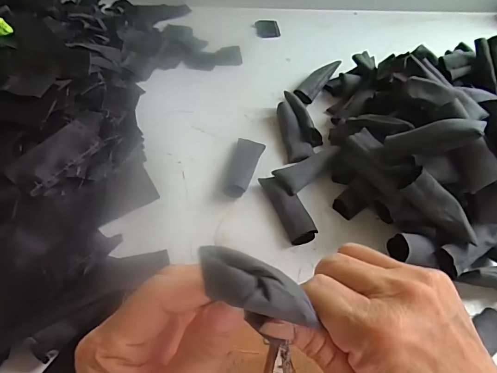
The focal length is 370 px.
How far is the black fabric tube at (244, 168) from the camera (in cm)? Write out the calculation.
Endpoints: (252, 141), (233, 198)
True size ≈ 8.5 cm
Size in the image = √((252 - 233)² + (198 - 141)²) = 60 px
Distance from the camera = focal length · true size / size in the image = 370 · 8.5 / 60 = 52.4 cm
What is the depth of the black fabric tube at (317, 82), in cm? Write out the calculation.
Endpoints: (340, 60), (303, 103)
True size ≈ 9.8 cm
Size in the image = √((340 - 303)² + (103 - 60)²) = 57 px
Distance from the camera = focal length · true size / size in the image = 370 · 9.8 / 57 = 63.6 cm
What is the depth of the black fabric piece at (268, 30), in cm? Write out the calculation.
Endpoints: (255, 28), (279, 28)
True size ≈ 5.0 cm
Size in the image = 279 - 255 = 24 px
Distance from the camera = focal length · true size / size in the image = 370 · 5.0 / 24 = 77.1 cm
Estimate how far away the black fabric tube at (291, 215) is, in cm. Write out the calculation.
Endpoints: (272, 177), (307, 243)
True size ≈ 9.6 cm
Size in the image = √((307 - 272)² + (243 - 177)²) = 75 px
Distance from the camera = focal length · true size / size in the image = 370 · 9.6 / 75 = 47.4 cm
